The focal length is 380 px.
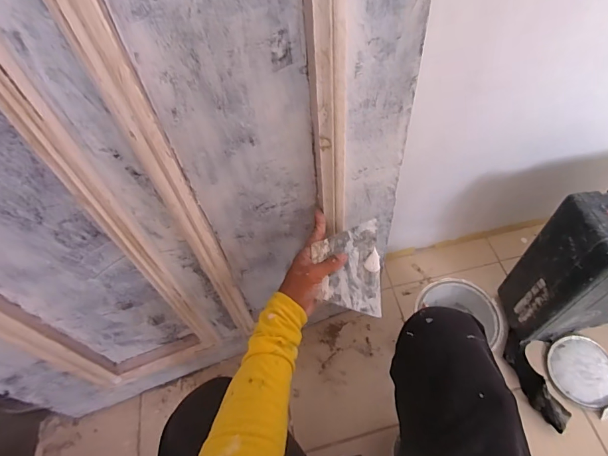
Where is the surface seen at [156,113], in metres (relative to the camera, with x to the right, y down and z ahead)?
(-0.146, -0.116, 0.405)

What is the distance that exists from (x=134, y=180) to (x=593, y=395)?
99.0 centimetres

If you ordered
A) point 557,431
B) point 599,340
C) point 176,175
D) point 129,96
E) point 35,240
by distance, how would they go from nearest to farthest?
point 129,96
point 176,175
point 35,240
point 557,431
point 599,340

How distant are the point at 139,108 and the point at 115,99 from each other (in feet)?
0.066

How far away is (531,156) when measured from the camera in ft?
2.712

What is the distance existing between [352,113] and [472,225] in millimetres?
671

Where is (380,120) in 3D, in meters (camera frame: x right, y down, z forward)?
(0.100, -0.138, 0.483)

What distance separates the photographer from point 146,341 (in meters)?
0.758

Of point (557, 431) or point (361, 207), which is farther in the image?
point (557, 431)

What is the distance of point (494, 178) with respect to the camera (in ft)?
2.914

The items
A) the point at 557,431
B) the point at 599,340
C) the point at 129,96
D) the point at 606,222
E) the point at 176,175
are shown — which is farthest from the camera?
the point at 599,340

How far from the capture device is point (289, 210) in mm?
598

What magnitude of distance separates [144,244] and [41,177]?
130 millimetres

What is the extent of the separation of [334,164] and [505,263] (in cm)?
75.0

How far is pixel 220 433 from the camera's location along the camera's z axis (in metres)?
0.439

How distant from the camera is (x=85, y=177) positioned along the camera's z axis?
402mm

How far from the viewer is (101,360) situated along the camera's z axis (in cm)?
73.6

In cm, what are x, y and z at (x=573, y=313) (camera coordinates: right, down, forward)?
(56.6, 17.9, 73.7)

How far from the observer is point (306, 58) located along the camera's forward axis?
1.339ft

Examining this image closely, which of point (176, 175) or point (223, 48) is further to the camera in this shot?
point (176, 175)

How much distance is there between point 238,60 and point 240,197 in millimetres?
196

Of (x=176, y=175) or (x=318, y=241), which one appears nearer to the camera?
(x=176, y=175)

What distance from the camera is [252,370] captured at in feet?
1.594
